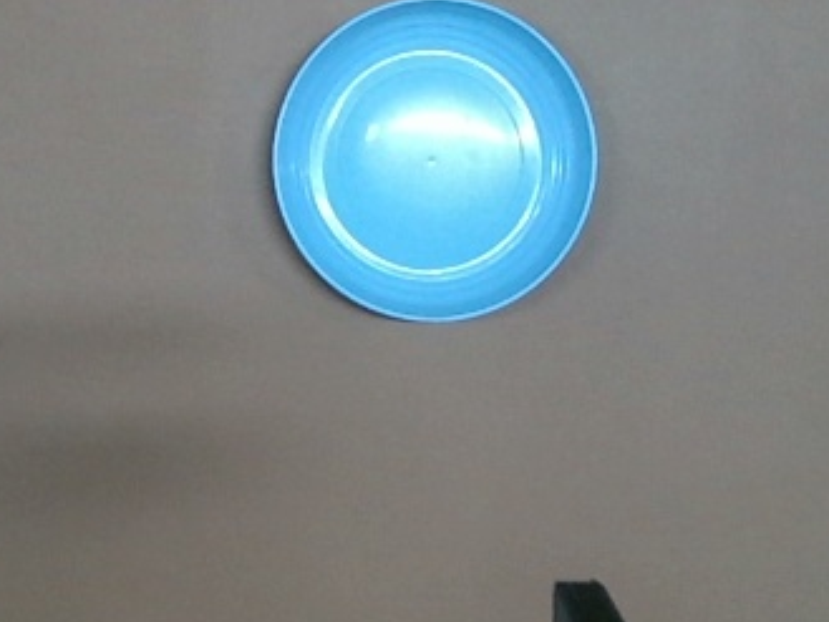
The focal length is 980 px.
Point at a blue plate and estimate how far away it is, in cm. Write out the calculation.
Pixel: (437, 132)
Endpoints: (273, 159), (595, 159)
Size in pixels = 595 - 273 = 322 px
Real size ~ 19.8 cm
Depth = focal length * real size / size in pixels = 980 * 19.8 / 322 = 60.3 cm
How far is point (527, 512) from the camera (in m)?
0.630
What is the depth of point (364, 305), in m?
0.618
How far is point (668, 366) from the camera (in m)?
0.629
